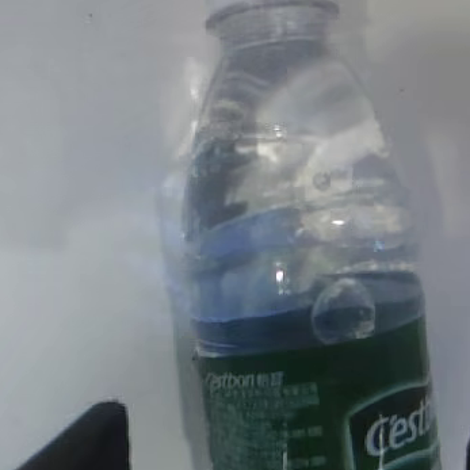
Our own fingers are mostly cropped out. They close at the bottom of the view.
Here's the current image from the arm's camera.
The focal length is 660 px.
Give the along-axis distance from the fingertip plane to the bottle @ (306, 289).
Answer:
4 cm
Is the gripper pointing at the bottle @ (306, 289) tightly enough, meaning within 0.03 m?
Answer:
yes
